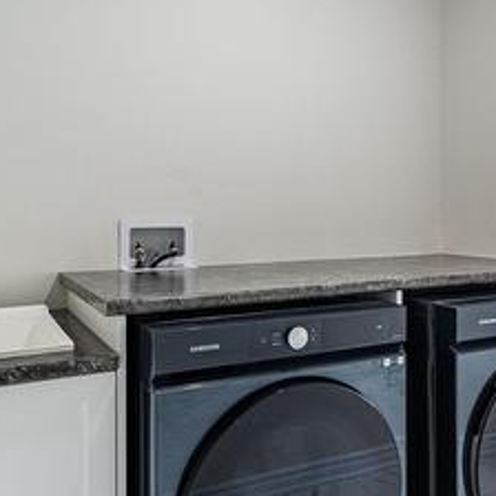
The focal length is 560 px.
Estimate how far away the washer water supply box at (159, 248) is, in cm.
198.2
